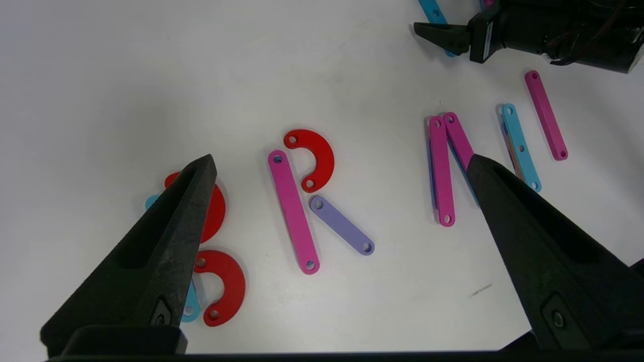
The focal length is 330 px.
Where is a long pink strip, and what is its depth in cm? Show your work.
Pixel: (441, 177)
Edges: (435, 116), (446, 226)
Span in pixels = √((446 − 435)² + (226 − 116)²) = 111 px
Real span ≈ 13.0 cm
Depth = focal length × real span ÷ span in pixels = 330 × 13.0 ÷ 111 = 38.6 cm
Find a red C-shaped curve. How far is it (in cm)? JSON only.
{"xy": [303, 139], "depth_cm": 34.8}
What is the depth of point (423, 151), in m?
0.39
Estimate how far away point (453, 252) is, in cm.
38.2
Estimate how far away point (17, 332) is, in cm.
27.2
